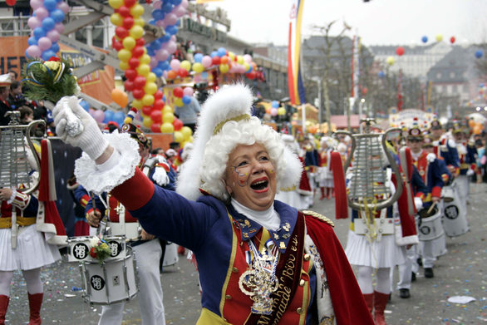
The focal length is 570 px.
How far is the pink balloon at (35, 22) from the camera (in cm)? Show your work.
Opposite edges: (27, 22), (41, 22)
Real size ~ 29.9 cm
Apparent size = 41 - 27 = 14 px
Distance = focal length * real size / apparent size = 570 * 29.9 / 14 = 1217.4 cm
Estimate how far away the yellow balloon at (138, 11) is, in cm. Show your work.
Opposite edges: (136, 3), (136, 18)
Real size ~ 32.4 cm
Apparent size = 18 - 3 = 15 px
Distance = focal length * real size / apparent size = 570 * 32.4 / 15 = 1231.2 cm
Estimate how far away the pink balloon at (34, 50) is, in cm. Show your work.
Opposite edges: (25, 51), (41, 51)
Real size ~ 33.2 cm
Apparent size = 41 - 25 = 16 px
Distance = focal length * real size / apparent size = 570 * 33.2 / 16 = 1182.8 cm
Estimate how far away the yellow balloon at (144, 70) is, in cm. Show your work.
Opposite edges: (136, 69), (150, 69)
Real size ~ 31.2 cm
Apparent size = 150 - 136 = 14 px
Distance = focal length * real size / apparent size = 570 * 31.2 / 14 = 1270.3 cm
